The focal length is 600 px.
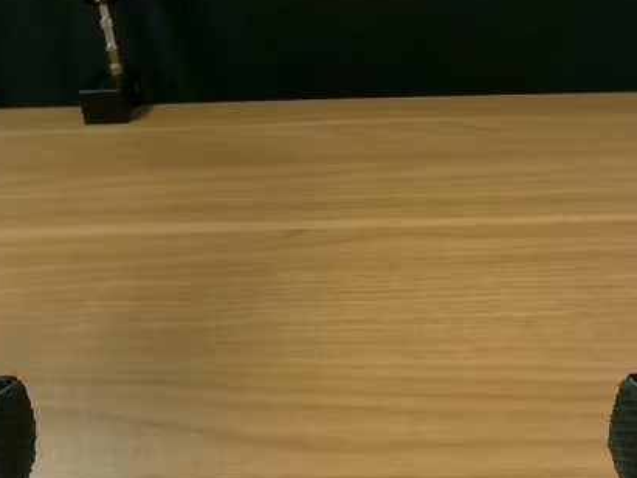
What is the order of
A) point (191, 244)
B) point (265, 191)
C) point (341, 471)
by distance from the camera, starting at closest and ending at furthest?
1. point (341, 471)
2. point (191, 244)
3. point (265, 191)

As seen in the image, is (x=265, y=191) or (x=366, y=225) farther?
(x=265, y=191)

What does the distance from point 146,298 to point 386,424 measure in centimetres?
16.3

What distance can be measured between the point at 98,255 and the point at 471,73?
481mm

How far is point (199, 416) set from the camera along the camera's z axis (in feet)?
0.955

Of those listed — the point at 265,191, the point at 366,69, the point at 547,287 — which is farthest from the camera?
the point at 366,69

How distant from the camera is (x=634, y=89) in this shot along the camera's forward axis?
69.1 centimetres

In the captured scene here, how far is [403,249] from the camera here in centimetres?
39.6

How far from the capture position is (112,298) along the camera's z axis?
0.364m

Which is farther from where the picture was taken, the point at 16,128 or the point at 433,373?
the point at 16,128

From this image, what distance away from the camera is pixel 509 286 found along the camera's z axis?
361mm

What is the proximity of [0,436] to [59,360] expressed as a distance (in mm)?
254

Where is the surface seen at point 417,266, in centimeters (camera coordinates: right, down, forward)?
(6.2, 1.7, 37.9)

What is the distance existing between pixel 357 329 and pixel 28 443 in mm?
248

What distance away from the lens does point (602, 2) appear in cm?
64.0

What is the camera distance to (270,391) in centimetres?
30.2

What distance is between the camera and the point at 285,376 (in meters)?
0.310

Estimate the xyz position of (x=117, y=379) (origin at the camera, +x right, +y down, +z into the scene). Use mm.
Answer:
(-103, 71, 313)

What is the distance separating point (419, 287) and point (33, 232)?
273 mm

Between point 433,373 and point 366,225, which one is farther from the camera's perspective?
point 366,225

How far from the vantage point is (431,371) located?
0.308 metres

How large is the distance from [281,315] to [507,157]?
0.257 metres

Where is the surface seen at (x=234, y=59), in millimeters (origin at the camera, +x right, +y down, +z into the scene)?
(-99, -213, 702)
